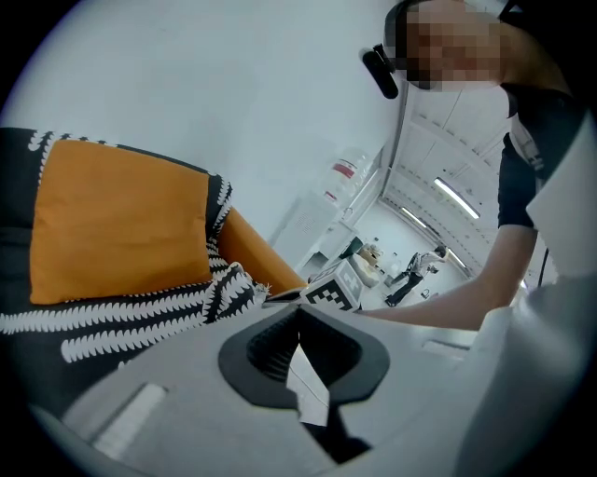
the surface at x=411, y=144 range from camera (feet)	7.1
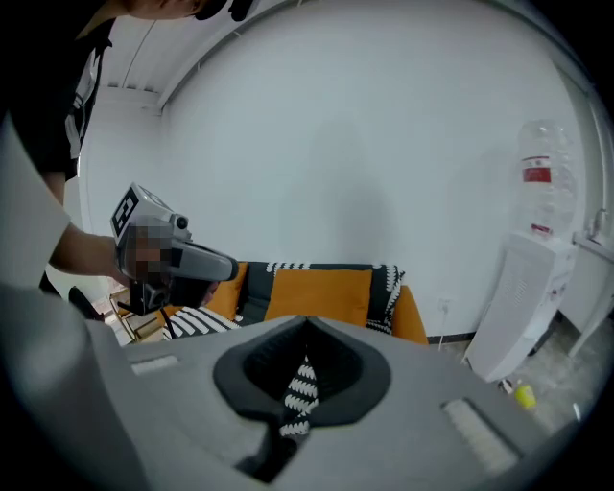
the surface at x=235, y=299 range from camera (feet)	3.0
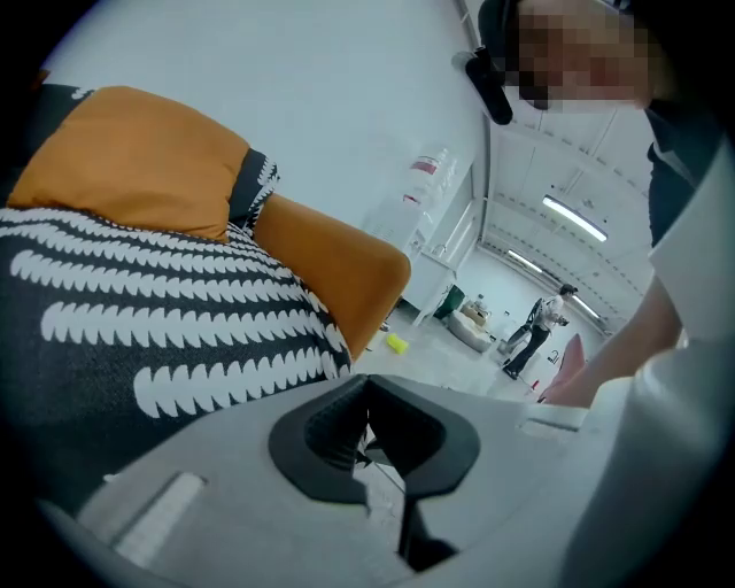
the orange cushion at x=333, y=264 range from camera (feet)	1.1
